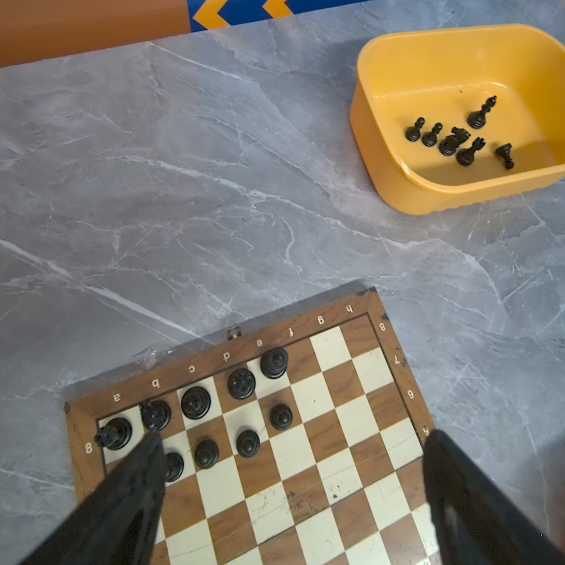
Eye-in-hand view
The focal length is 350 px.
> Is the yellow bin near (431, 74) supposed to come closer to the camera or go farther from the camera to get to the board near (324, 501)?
closer
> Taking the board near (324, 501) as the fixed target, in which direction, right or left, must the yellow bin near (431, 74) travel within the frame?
left
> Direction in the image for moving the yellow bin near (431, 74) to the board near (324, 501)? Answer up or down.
down
